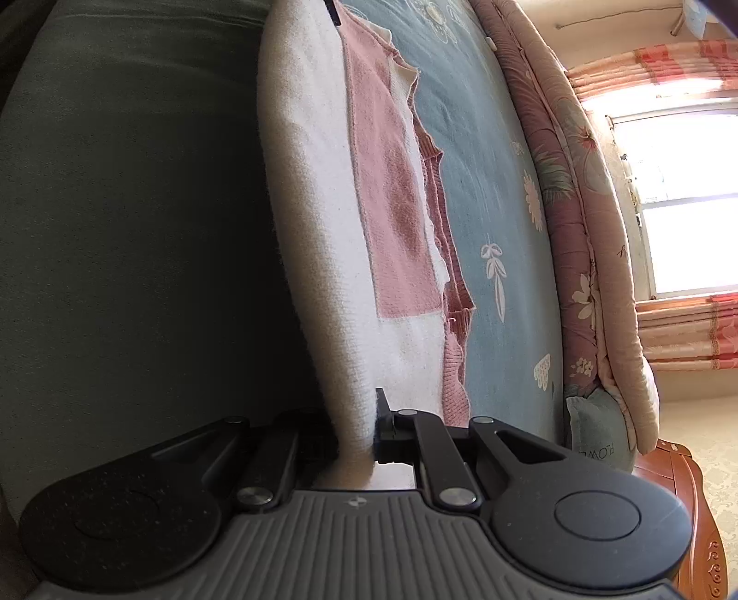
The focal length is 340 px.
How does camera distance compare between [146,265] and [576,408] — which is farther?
[576,408]

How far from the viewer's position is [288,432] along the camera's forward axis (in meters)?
0.09

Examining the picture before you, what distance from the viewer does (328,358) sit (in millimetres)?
96

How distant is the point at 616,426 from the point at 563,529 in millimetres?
923

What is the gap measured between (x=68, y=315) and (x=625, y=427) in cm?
106.8

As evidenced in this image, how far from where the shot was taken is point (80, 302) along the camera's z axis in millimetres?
120

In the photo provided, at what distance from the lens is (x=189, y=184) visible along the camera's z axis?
0.526ft

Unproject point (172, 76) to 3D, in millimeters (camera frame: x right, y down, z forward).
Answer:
(-112, -146, 148)

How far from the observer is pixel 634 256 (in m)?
1.75

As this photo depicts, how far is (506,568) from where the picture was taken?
1.48 inches

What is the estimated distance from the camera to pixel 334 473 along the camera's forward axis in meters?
0.09

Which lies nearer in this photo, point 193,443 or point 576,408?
point 193,443

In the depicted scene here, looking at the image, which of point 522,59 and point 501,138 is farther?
point 522,59

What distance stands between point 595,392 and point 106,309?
3.292 ft

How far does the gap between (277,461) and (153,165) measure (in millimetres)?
162

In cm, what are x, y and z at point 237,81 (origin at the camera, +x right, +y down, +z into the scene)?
(-8.0, -15.9, 18.1)

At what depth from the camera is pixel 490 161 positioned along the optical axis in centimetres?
51.1

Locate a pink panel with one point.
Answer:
(392,194)
